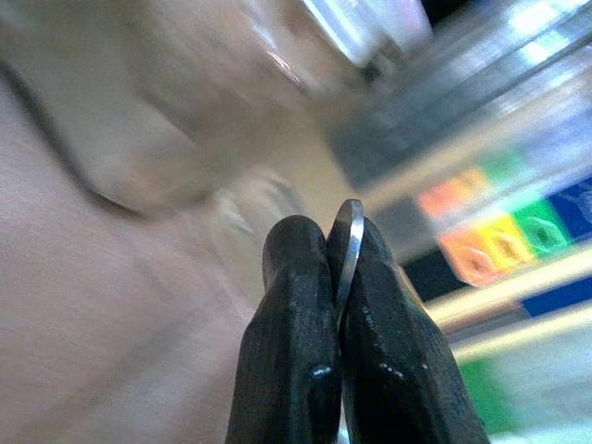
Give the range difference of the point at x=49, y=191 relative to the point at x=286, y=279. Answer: 82 mm
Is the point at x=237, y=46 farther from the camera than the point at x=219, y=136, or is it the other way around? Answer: the point at x=219, y=136
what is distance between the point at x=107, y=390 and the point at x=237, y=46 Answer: 125 mm
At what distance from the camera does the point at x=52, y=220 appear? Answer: 144 mm
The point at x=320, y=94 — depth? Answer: 134 mm
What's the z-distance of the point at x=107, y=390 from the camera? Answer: 131 mm
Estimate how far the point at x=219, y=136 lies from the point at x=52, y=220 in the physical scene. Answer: 73 mm
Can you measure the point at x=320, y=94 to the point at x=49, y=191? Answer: 114 mm
